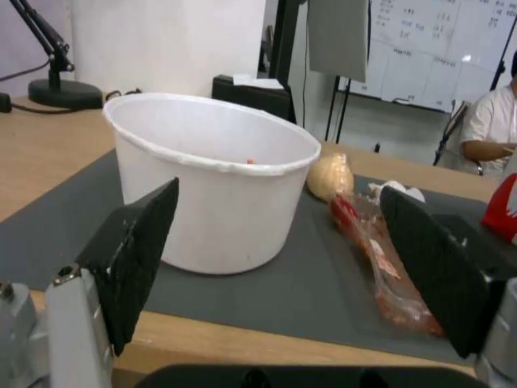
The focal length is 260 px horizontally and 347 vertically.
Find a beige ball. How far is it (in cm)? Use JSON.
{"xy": [329, 177], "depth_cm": 40.4}
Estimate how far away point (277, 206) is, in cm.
23.1
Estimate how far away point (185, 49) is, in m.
0.740
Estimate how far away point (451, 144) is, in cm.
199.4
